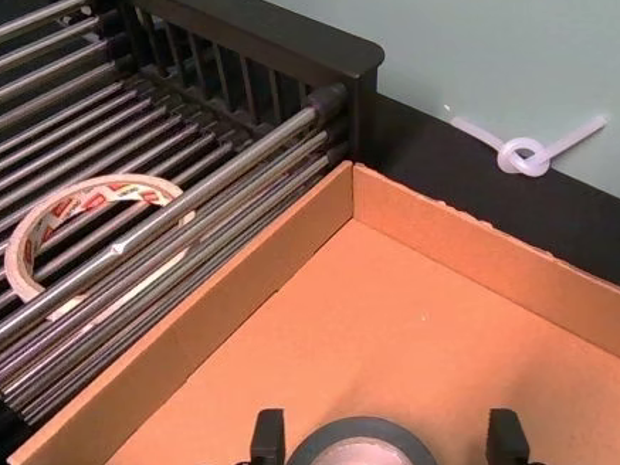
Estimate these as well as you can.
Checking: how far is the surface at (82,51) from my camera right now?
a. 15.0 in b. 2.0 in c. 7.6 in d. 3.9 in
a
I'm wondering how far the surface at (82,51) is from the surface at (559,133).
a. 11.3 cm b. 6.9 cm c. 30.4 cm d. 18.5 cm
c
